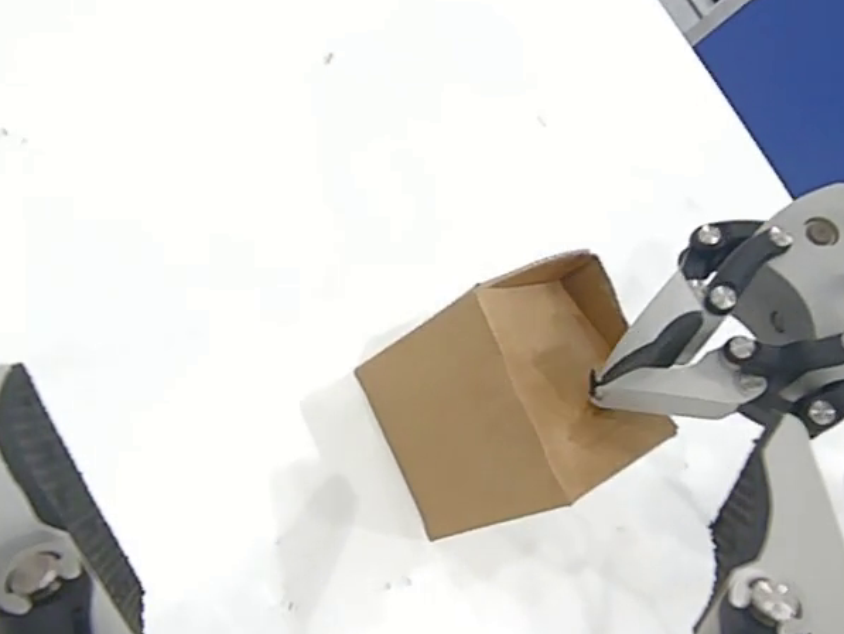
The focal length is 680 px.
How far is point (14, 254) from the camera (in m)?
0.23
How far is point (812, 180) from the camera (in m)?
1.08
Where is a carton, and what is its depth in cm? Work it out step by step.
Location: (481, 422)
Edges: (467, 293), (563, 507)
Apparent size = √((563 − 467)² + (507 − 293)²) = 235 px
Real size ≈ 8.0 cm
Depth = focal length × real size / apparent size = 680 × 8.0 / 235 = 23.1 cm
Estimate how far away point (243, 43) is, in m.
0.32
